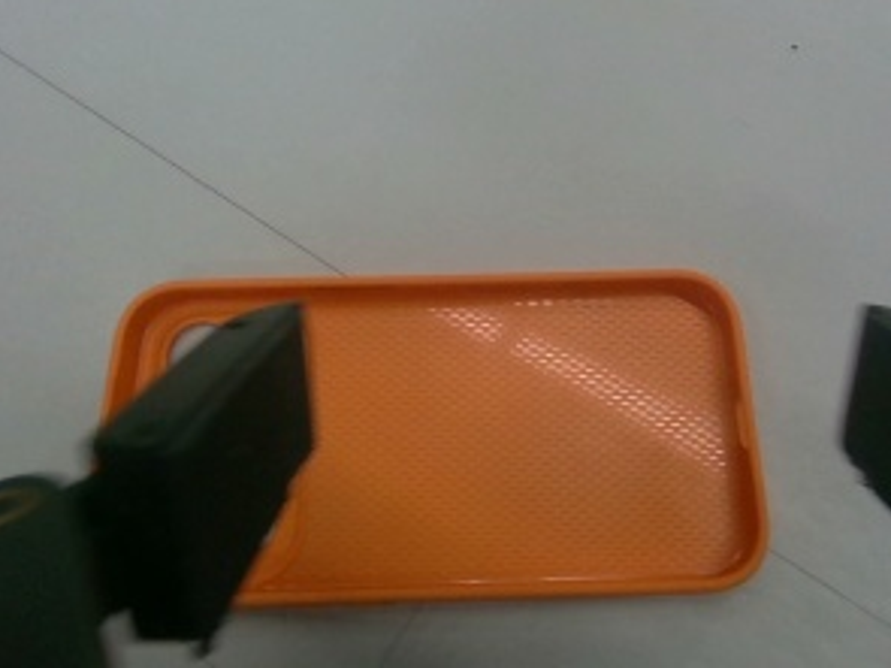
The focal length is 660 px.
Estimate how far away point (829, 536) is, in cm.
15.3
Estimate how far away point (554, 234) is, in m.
0.180
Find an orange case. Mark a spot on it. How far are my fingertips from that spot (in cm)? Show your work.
Where the fingertips would meet: at (567, 343), depth ~ 11.2 cm
Orange case: at (533, 466), depth ~ 15.9 cm
Forward = object depth - fingertip depth = 15.9 - 11.2 = 4.7 cm
Right of the fingertips ~ -0.5 cm
Down from the fingertips ~ 3.3 cm
Distance = sqrt(forward**2 + right**2 + down**2) = sqrt(4.7**2 + (-0.5)**2 + 3.3**2) = 5.8 cm
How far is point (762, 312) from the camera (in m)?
0.171
